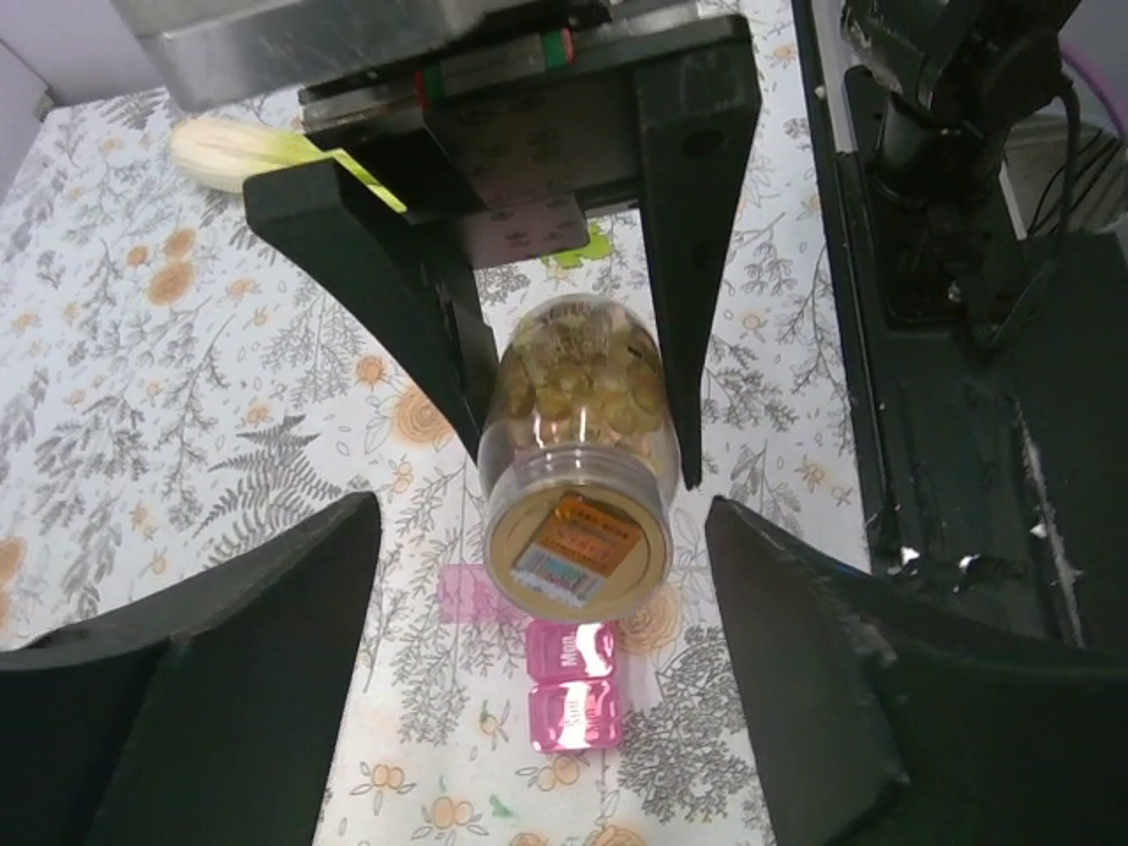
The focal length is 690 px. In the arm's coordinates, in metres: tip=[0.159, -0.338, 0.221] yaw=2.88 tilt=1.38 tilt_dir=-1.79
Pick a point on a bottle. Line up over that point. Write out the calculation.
Bottle: at (577, 453)
Spot straight below the gripper: (543, 513)
Gap right in the image ≈ 0.009 m
Gap up in the image ≈ 0.011 m
Image right, in the arm's axes = (cos(yaw), sin(yaw)) = (cos(2.88), sin(2.88)) = (-0.966, 0.259)
Image up, in the arm's axes = (-sin(yaw), cos(yaw)) = (-0.259, -0.966)
Move = gap right × image right + gap up × image up = 0.009 × (-0.966, 0.259) + 0.011 × (-0.259, -0.966) = (-0.012, -0.008) m
Goal = tip + move = (0.159, -0.338) + (-0.012, -0.008) = (0.147, -0.346) m
Distance to move = √((-0.012)² + (-0.008)²) = 0.014 m
Lined up before moving (within 0.02 m)? 0.014 < 0.02, so yes
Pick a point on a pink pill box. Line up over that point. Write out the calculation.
Pink pill box: at (561, 653)
Spot straight below the gripper: (543, 513)
Gap right in the image ≈ -0.037 m (measured parallel to the ground, though from here the point appears right of the landing spot)
Gap up in the image ≈ 0.006 m (measured parallel to the ground, though from here the point appears below the landing spot)
Image right, in the arm's axes = (cos(yaw), sin(yaw)) = (cos(2.88), sin(2.88)) = (-0.966, 0.259)
Image up, in the arm's axes = (-sin(yaw), cos(yaw)) = (-0.259, -0.966)
Move = gap right × image right + gap up × image up = -0.037 × (-0.966, 0.259) + 0.006 × (-0.259, -0.966) = (0.034, -0.015) m
Goal = tip + move = (0.159, -0.338) + (0.034, -0.015) = (0.193, -0.353) m
Distance to move = √(0.034² + (-0.015)²) = 0.037 m
Lined up before moving (within 0.02 m)? 0.037 ≥ 0.02, so no
